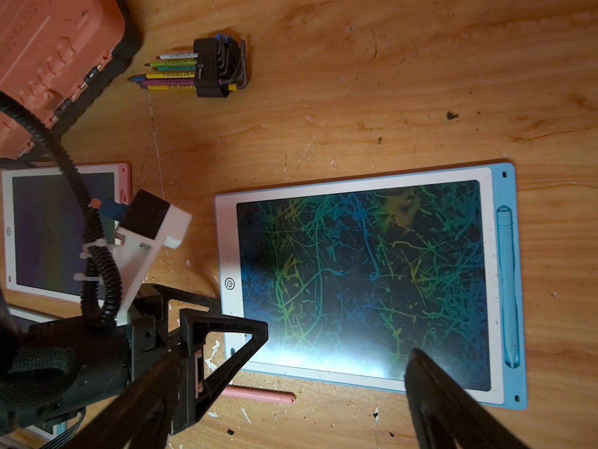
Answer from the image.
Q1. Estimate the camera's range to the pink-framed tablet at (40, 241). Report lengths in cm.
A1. 40.3

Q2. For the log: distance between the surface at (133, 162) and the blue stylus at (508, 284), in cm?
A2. 42.9

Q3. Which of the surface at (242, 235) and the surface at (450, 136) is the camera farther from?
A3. surface at (242, 235)

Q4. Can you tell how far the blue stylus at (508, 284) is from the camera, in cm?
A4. 21.1

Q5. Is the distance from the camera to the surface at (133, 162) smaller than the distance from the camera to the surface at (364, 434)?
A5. No

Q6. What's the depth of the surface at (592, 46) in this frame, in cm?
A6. 18.9

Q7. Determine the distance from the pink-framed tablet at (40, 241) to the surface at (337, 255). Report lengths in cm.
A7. 47.9

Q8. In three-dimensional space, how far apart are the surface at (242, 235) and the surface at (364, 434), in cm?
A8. 22.5

